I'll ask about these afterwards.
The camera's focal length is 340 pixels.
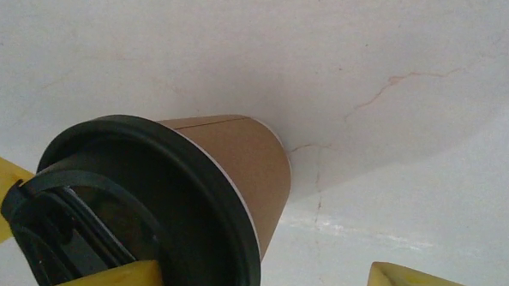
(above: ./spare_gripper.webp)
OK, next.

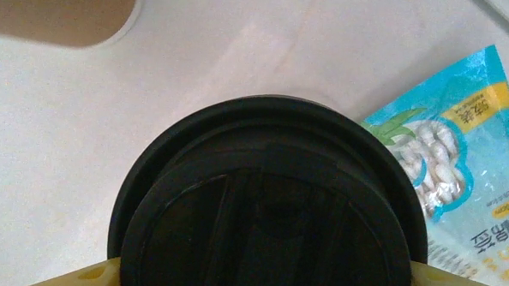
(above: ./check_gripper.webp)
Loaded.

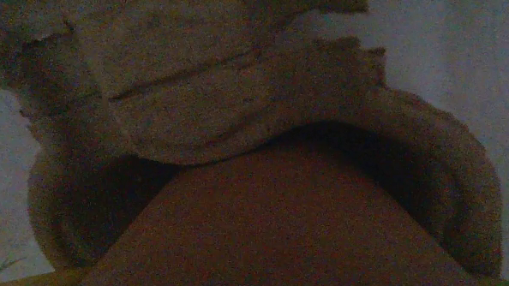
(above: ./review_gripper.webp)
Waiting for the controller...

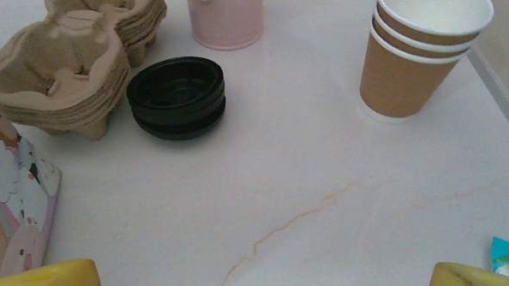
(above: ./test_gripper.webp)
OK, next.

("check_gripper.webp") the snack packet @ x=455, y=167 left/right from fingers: 9 centimetres right
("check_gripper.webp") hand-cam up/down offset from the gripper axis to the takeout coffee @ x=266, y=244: 2 centimetres up
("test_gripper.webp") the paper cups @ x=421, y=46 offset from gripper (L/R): 12 centimetres right
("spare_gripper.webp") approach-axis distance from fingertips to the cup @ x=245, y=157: 5 centimetres
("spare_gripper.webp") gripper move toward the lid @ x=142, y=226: 3 centimetres left; 2 centimetres up; 0 centimetres forward
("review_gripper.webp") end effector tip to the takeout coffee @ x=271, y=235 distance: 4 centimetres
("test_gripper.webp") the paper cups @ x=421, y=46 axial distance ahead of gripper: 20 centimetres
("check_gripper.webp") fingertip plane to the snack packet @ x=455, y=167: 7 centimetres
